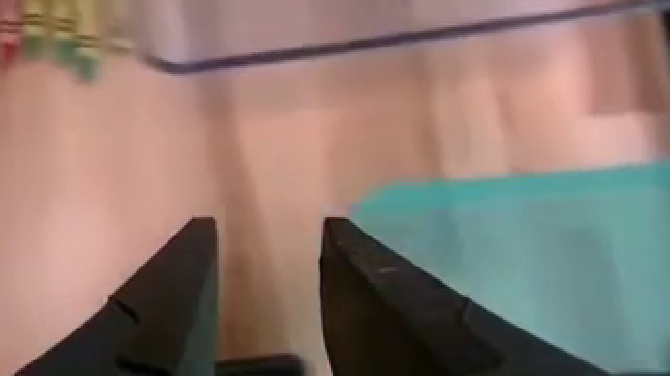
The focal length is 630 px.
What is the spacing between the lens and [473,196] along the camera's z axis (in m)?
0.328

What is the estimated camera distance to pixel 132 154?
0.303m

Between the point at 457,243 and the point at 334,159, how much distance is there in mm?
72

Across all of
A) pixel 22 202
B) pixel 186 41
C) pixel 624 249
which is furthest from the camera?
pixel 624 249

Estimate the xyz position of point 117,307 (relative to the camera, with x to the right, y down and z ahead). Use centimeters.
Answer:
(-2.5, 1.4, 7.0)

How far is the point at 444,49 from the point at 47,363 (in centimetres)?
30.4

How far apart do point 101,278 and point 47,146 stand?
7.1cm

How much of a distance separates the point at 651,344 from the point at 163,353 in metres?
0.323

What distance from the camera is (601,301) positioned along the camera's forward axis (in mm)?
333

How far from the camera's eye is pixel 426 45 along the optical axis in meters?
0.336

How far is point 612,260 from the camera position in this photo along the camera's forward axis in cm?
33.6

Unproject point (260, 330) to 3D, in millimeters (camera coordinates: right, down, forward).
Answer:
(-37, 67, 305)

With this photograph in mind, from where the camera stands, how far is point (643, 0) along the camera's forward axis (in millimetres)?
359

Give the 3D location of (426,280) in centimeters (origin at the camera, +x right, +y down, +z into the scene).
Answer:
(1.1, 1.2, 8.6)

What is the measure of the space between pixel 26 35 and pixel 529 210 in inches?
10.51

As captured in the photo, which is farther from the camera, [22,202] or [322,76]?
[322,76]

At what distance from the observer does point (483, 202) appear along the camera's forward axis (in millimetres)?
329

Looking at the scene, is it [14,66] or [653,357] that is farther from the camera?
[653,357]

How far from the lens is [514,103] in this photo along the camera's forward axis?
1.116ft

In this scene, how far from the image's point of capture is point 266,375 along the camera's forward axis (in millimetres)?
255

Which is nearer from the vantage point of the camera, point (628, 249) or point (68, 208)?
point (68, 208)

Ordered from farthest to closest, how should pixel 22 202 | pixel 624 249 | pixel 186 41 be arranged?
pixel 624 249 → pixel 186 41 → pixel 22 202

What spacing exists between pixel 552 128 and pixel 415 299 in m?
0.283
